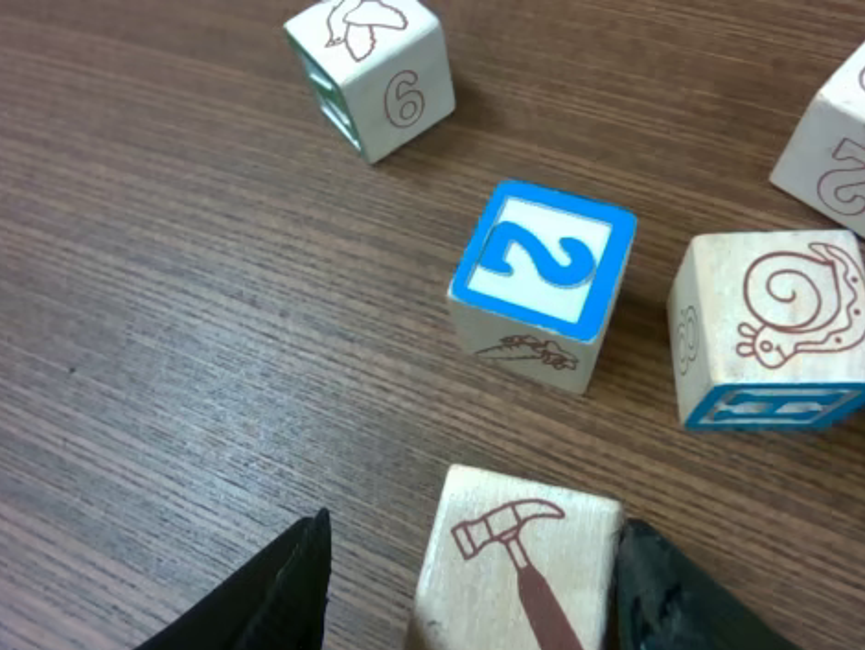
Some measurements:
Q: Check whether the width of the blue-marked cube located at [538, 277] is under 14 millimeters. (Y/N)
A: N
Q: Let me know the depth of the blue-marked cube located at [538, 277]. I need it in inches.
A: ~4.6 inches
